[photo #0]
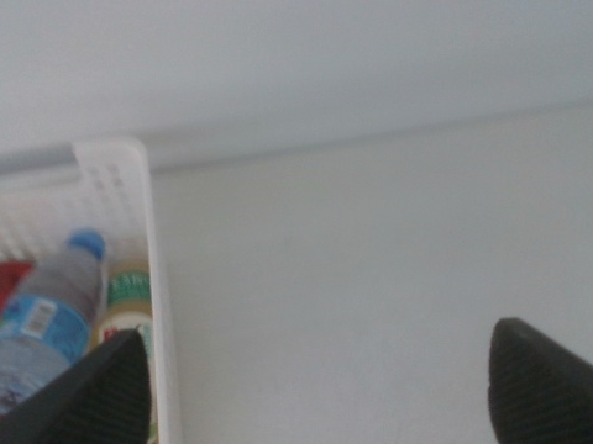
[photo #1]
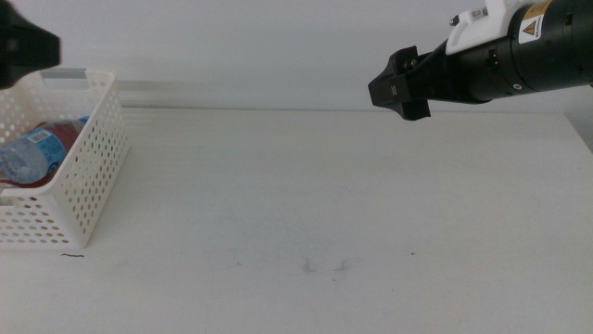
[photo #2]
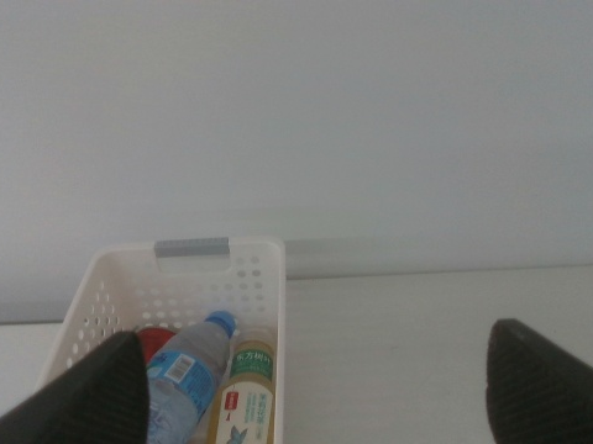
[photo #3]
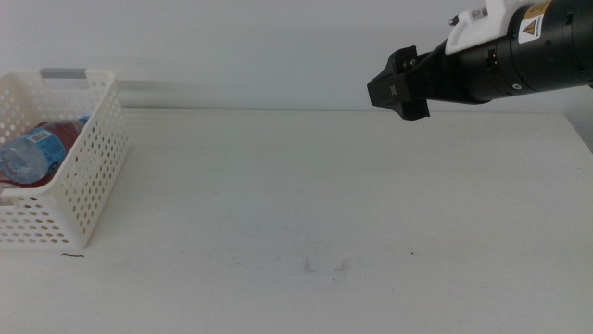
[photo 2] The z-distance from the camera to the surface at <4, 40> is 51 cm.
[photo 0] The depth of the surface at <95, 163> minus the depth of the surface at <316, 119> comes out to -15 cm.
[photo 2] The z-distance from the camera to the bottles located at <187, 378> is 46 cm.
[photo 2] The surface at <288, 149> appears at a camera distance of 59 cm.
